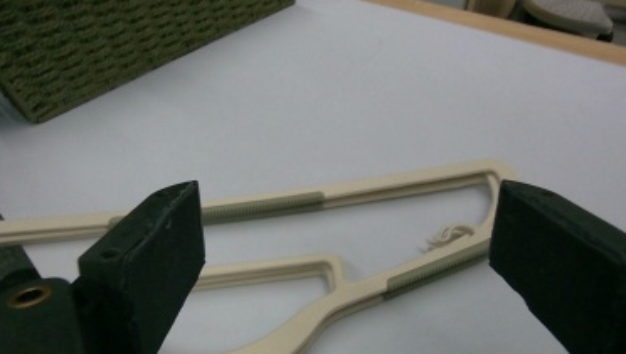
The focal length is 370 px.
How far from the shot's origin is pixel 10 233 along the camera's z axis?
0.26 meters

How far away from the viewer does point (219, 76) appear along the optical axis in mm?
404

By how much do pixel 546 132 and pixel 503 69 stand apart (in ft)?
0.34

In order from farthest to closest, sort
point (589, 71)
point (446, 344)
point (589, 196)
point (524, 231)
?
1. point (589, 71)
2. point (589, 196)
3. point (446, 344)
4. point (524, 231)

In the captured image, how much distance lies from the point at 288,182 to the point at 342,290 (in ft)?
0.33

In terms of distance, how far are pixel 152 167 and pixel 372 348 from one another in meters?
0.22

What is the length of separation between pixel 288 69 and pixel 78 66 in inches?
8.38

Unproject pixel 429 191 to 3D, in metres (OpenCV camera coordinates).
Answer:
(0.086, 0.010, 0.268)

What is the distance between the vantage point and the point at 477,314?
20.4 cm

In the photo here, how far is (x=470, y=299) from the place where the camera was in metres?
0.21

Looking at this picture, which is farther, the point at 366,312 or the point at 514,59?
the point at 514,59

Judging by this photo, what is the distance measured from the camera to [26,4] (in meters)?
0.32

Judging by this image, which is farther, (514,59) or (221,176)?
(514,59)

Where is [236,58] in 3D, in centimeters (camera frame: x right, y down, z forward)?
(-9.1, -14.1, 43.2)

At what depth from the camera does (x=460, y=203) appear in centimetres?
26.0

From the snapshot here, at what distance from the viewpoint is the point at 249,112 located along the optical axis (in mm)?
354

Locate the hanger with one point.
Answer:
(354, 198)

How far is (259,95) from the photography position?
1.227 ft
